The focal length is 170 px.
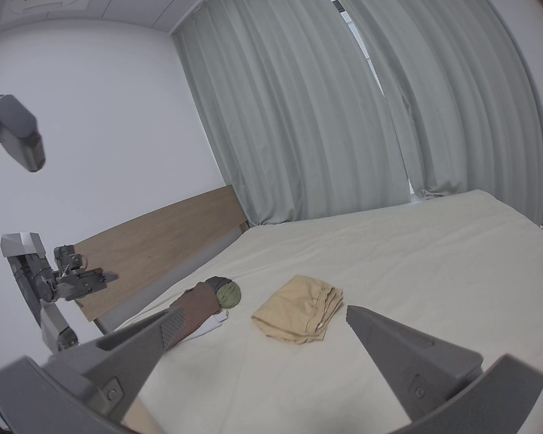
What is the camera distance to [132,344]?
0.045 meters

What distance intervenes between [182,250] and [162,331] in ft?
4.007

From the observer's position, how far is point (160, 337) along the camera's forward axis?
0.063 metres

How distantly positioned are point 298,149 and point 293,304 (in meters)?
1.132

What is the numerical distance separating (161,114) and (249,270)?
1.434 m

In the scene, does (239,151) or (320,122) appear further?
(239,151)

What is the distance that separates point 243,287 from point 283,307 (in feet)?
0.983

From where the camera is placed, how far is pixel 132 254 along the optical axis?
0.843 m

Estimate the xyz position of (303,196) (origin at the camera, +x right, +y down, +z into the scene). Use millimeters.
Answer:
(270, -171, 1449)

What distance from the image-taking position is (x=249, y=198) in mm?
1682

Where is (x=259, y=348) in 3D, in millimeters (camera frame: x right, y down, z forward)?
(-33, 380, 428)

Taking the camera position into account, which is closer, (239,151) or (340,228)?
(340,228)

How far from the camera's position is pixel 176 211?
1.157 meters

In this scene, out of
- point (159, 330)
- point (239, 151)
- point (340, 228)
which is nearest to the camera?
point (159, 330)

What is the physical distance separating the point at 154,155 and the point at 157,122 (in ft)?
1.029

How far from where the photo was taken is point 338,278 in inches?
24.19

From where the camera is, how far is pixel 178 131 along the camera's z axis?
4.350 ft

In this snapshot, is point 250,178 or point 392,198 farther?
point 250,178

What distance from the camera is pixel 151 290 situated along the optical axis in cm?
88.3

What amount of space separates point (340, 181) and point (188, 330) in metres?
1.284

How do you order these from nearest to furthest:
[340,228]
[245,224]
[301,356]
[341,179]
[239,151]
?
1. [301,356]
2. [340,228]
3. [341,179]
4. [239,151]
5. [245,224]

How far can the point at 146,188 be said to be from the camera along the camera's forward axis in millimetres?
1032

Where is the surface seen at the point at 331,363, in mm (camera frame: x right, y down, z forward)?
(144, 340, 320)
